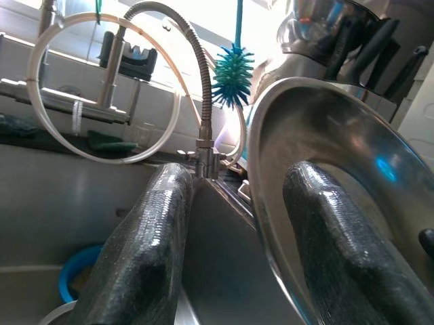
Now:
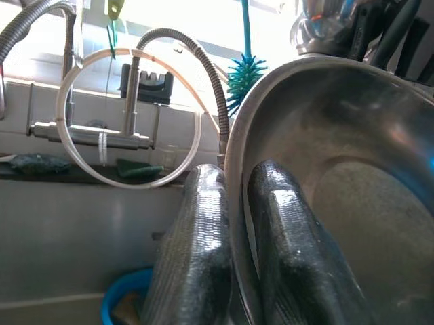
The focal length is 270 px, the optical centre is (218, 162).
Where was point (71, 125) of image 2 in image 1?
[43, 88]
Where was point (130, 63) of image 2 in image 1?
[115, 32]
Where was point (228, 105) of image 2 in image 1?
[212, 92]
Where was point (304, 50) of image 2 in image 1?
[289, 49]
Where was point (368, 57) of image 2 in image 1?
[345, 66]
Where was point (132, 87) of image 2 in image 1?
[114, 57]
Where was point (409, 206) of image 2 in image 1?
[369, 205]
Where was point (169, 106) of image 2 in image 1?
[149, 83]
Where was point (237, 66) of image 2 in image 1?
[226, 54]
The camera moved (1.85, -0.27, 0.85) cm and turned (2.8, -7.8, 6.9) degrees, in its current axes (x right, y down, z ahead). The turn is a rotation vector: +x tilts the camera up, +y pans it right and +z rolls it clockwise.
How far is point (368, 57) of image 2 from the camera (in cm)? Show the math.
Match in image 1: (345, 66)
Lens distortion: small
With the camera's turn undone = (345, 66) rotated by (-2.8, 7.8, -6.9) degrees = (377, 57)
Disparity in x = 377 - 368 = 9 px, too small to triangulate
Depth: about 38.6 cm
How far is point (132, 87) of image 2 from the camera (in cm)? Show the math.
Match in image 1: (114, 57)
Lens distortion: small
With the camera's turn undone = (114, 57) rotated by (-2.8, 7.8, -6.9) degrees = (145, 86)
Disparity in x = 145 - 132 = 13 px
Pixels from centre = 145 - 218 = -73 px
Depth = (focal length * move right - pixels from centre * move ahead) / disparity = (270 * 1.85 - (-73) * 0.85) / 13 = (499.5 - (-62.05)) / 13 = 561.55 / 13 = 43.2 cm
